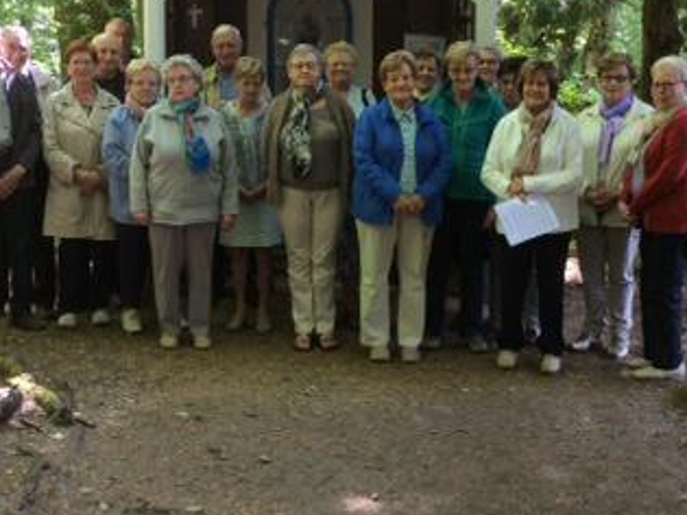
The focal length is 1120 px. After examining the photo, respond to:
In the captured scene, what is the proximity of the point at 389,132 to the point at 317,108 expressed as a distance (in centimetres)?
50

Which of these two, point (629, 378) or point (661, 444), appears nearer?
point (661, 444)

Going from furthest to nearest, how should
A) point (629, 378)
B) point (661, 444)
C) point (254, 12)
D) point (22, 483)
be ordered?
point (254, 12), point (629, 378), point (661, 444), point (22, 483)

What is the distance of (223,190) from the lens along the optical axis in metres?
6.95

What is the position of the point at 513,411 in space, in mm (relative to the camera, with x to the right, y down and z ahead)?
(908, 820, 5998)

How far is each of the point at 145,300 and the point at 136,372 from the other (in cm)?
177

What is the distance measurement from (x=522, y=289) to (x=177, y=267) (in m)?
2.14

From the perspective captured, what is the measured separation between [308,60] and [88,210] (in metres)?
1.78

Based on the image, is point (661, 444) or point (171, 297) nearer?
point (661, 444)

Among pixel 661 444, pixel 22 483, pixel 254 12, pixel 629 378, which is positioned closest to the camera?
pixel 22 483

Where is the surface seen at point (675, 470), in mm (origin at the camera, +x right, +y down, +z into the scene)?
(1541, 988, 5224)

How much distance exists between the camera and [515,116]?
6.56 m

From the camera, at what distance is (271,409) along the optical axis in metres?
5.94

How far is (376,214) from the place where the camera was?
6.70m

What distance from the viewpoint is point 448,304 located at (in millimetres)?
8197

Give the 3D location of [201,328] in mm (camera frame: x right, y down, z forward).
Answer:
(-896, 447, 7097)

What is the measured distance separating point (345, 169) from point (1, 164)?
216 centimetres

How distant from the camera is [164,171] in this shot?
22.3 feet

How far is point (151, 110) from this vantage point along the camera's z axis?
6831mm

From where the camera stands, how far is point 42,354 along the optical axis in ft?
22.2

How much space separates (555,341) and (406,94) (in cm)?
174

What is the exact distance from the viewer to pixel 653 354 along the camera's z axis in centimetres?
673

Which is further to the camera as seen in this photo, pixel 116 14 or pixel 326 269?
pixel 116 14
